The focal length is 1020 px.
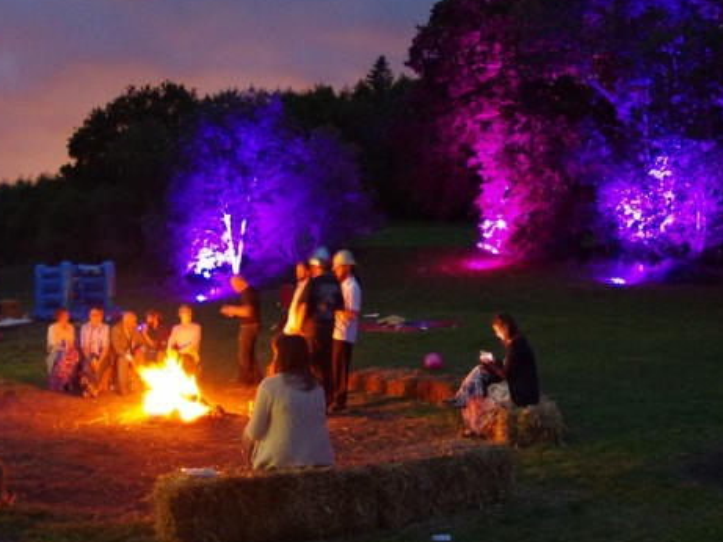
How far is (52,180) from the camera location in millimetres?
69287

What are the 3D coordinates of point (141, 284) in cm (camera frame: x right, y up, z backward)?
(-933, -62, -4582)

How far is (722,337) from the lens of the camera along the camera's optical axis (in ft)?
67.4

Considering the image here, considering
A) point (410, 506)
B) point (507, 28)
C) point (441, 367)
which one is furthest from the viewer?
point (507, 28)

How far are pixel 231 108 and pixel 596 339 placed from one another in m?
22.6

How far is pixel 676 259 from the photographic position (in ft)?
106

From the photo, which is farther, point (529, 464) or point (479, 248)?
point (479, 248)

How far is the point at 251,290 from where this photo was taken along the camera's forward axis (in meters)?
14.2

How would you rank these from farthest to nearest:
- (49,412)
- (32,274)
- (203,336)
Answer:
(32,274), (203,336), (49,412)

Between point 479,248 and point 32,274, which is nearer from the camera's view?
point 479,248

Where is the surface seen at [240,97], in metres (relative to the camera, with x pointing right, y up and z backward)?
(-4.57, 6.68, -40.99)

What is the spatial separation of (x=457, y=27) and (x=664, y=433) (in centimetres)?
3248

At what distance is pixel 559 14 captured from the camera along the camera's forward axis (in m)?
33.7

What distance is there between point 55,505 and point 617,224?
27.1 meters

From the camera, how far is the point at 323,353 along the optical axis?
40.3 ft

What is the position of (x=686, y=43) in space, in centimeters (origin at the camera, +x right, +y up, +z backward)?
(1012, 715, -3127)

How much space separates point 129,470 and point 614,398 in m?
6.41

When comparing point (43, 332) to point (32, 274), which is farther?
point (32, 274)

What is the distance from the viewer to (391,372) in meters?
14.4

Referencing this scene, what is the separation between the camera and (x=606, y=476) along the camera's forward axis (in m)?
8.36

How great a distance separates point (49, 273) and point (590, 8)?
63.3ft

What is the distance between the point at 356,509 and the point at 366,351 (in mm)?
12991

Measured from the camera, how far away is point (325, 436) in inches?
300
